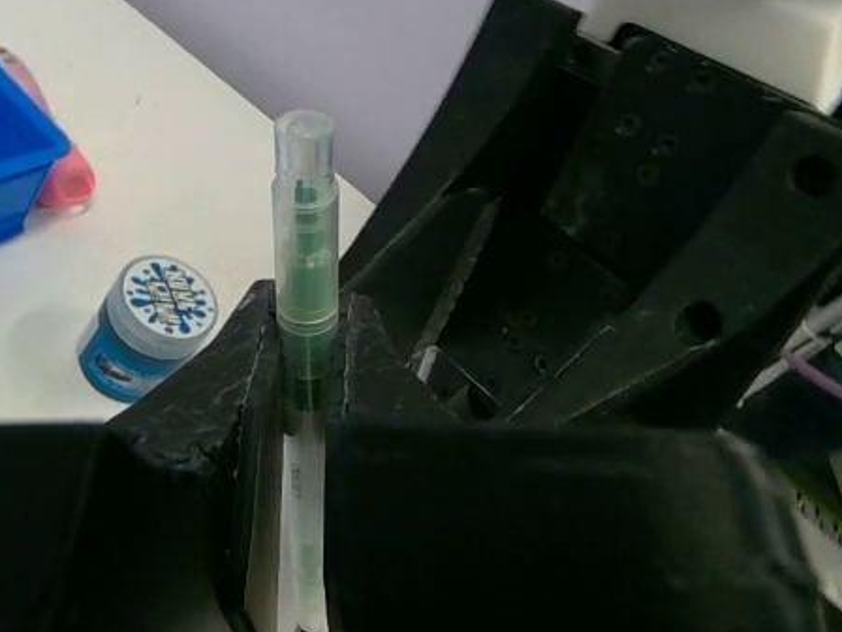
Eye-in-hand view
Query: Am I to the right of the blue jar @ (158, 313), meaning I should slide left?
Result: Yep.
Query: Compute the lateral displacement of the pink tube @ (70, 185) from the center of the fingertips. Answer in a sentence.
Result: With respect to the gripper tips, the lateral displacement of the pink tube @ (70, 185) is 18.4 cm to the left.
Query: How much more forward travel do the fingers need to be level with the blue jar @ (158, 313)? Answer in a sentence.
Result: Along where the gripper points, the separation between its tips and the blue jar @ (158, 313) is 14.7 cm.
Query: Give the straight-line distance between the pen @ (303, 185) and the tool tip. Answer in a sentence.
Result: The Euclidean distance from the gripper fingertips to the pen @ (303, 185) is 5.3 cm.
